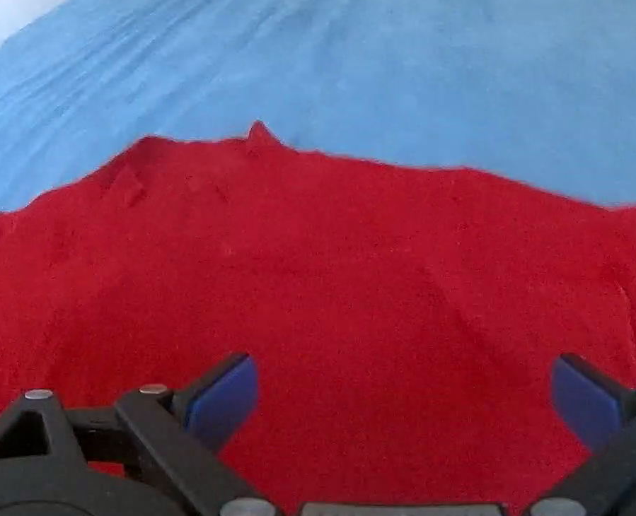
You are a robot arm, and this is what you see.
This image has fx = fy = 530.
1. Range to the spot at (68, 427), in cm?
around 7.9 cm
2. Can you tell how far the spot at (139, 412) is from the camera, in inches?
around 3.4 in
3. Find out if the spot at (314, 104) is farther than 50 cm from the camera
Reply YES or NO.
NO
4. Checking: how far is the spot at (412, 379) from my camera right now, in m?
around 0.158 m
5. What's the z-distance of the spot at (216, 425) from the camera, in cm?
around 10.4 cm
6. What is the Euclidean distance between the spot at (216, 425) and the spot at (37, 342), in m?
around 0.141 m
